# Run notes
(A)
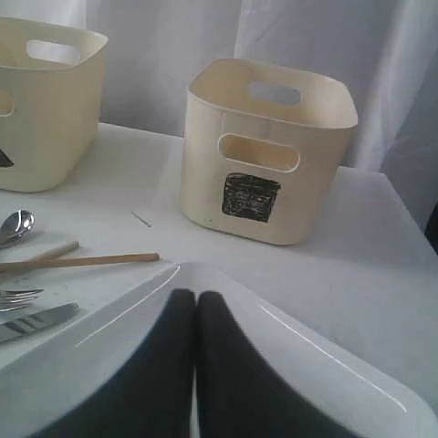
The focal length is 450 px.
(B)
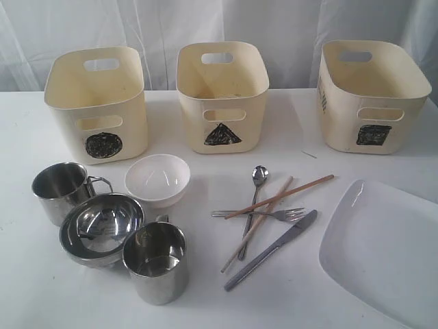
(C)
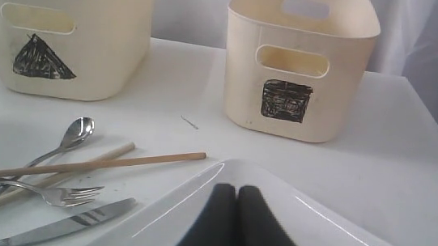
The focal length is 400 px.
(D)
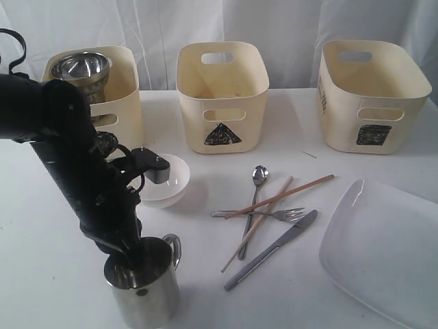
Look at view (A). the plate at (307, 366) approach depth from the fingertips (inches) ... 6.8
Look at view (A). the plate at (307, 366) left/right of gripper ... right
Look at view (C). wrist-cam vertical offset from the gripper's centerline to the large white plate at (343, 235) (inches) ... 6.2 down
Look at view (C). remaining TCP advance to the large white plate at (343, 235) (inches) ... 7.3
